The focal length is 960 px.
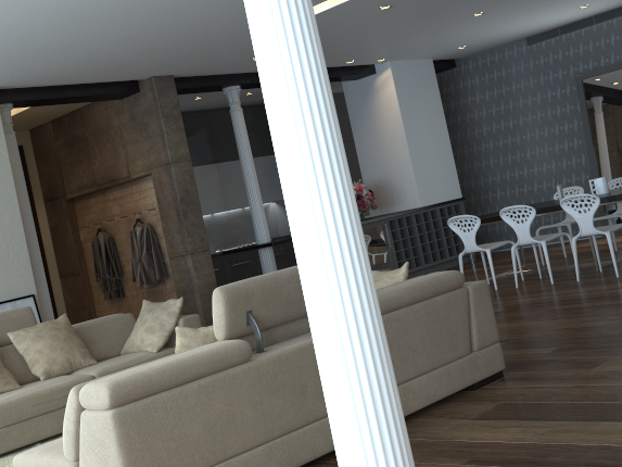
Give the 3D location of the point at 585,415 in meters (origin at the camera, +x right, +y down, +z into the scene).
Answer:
(1.29, 0.85, 4.50)

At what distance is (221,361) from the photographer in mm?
4376

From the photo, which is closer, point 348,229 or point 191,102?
point 348,229

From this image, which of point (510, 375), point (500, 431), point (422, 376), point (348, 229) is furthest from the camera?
point (510, 375)

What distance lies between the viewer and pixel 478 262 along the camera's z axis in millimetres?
13531

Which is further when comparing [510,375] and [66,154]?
[66,154]

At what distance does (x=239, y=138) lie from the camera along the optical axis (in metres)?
11.8

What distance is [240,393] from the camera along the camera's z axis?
4419 millimetres

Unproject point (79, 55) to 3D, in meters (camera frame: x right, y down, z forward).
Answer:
(-2.07, -1.59, 8.70)

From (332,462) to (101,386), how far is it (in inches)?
49.9

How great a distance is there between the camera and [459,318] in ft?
18.0

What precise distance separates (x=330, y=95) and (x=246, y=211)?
502 inches

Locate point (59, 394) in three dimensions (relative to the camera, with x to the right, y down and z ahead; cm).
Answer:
(-177, 113, 703)

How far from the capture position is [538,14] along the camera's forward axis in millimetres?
11656

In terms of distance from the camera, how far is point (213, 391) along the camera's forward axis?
14.2ft

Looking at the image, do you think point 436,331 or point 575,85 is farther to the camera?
point 575,85

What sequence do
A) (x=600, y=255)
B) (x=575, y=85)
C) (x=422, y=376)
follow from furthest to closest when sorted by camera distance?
1. (x=575, y=85)
2. (x=600, y=255)
3. (x=422, y=376)

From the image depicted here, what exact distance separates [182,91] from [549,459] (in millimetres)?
8249

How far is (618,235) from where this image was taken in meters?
12.8

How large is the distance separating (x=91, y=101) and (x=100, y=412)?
23.6 feet

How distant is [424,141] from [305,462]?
923cm

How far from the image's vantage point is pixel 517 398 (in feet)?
16.9

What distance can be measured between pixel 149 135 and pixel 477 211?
19.5 ft
